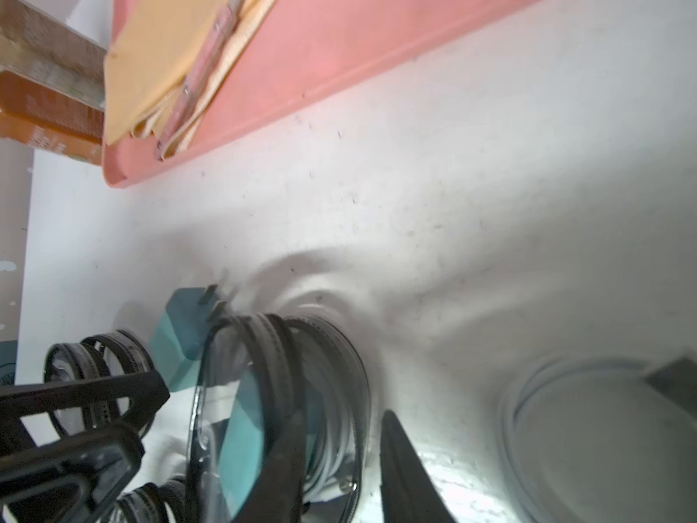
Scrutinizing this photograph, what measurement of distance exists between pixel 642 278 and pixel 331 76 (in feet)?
0.485

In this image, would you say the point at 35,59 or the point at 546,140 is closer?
the point at 546,140

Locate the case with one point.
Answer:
[310, 353]

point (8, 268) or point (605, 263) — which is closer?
point (605, 263)

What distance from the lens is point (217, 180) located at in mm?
200

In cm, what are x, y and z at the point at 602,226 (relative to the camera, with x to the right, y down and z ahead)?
(8.0, -1.0, 9.5)

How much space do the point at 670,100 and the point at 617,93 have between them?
0.013 meters

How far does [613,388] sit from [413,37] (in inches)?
5.61

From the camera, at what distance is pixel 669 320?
0.086 m

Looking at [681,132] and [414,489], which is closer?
[414,489]

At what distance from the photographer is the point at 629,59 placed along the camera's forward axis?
0.307ft

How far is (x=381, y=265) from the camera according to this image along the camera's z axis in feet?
0.435

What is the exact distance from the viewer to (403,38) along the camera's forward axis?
131 millimetres

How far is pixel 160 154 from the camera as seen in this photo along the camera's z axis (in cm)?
21.9

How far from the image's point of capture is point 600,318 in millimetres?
94

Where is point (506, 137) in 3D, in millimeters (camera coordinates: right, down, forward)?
(58, -43, 110)

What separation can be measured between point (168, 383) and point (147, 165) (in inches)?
6.97

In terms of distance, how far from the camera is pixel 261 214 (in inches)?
6.85
